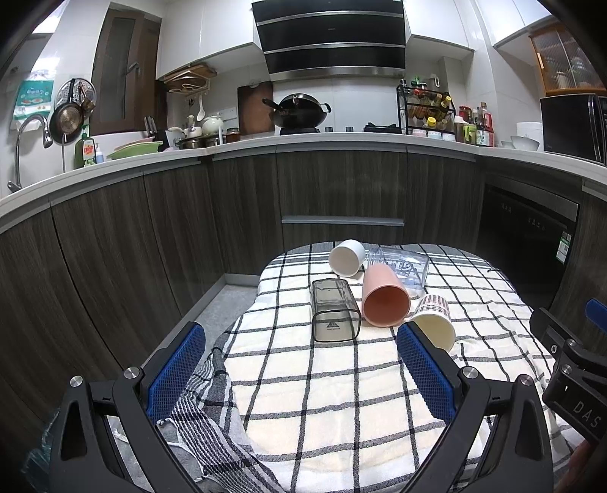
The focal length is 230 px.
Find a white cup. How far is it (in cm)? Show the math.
Location: (346, 257)
Edges: (332, 249), (361, 265)
Size in the image = √((361 - 332)² + (265 - 249)²) = 33 px
True size ≈ 6.7 cm
Distance = focal length · true size / size in the image = 230 · 6.7 / 33 = 46.7 cm
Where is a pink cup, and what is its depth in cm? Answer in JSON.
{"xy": [386, 302], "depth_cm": 34.8}
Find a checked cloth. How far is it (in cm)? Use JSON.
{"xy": [279, 411], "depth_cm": 21.8}
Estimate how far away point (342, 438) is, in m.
0.181
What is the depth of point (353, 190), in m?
1.026
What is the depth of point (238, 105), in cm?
141.3
